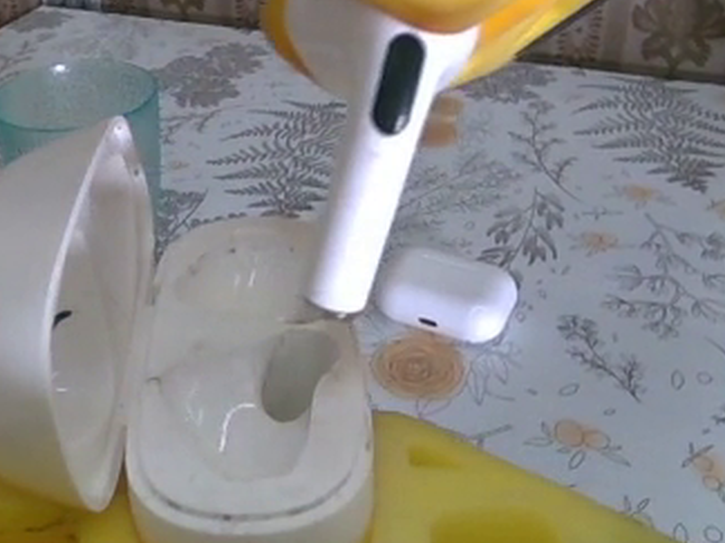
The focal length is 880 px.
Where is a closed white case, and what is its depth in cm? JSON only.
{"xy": [448, 293], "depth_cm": 38.0}
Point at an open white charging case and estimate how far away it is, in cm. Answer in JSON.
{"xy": [240, 439], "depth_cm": 6.8}
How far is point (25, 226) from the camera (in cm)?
6.8
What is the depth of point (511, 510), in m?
0.069
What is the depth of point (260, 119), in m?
0.585
